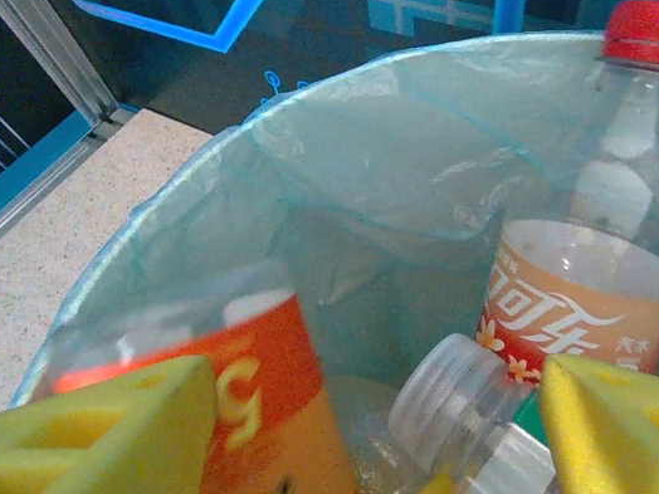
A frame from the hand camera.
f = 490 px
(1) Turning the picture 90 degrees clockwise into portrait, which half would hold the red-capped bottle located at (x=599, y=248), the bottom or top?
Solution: bottom
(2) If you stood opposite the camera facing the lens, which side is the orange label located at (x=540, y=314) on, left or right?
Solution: left
